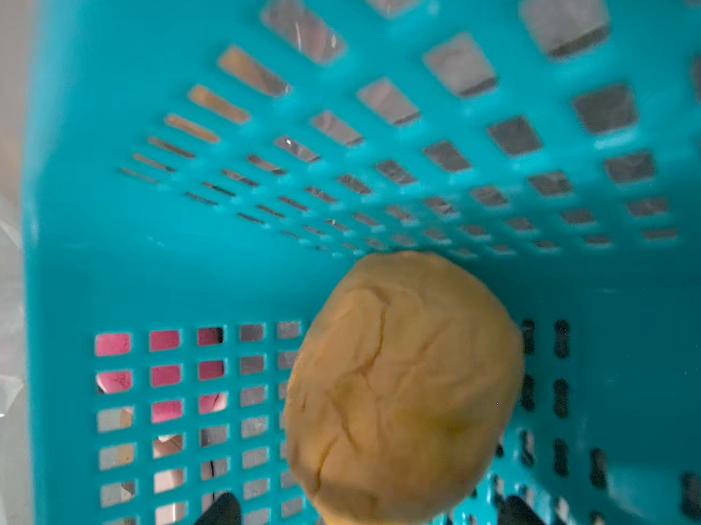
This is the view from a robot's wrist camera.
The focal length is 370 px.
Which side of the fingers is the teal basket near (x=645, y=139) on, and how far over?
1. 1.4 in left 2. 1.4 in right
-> 2.
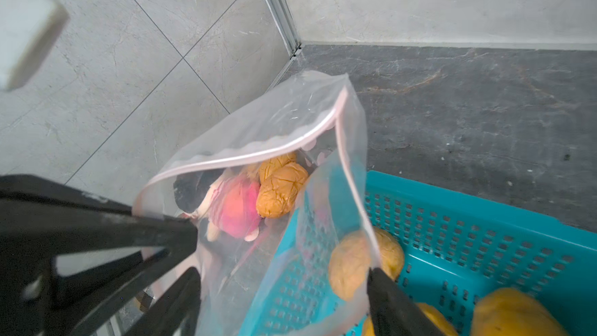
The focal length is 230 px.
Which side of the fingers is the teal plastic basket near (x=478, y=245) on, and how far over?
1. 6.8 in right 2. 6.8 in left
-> 1.
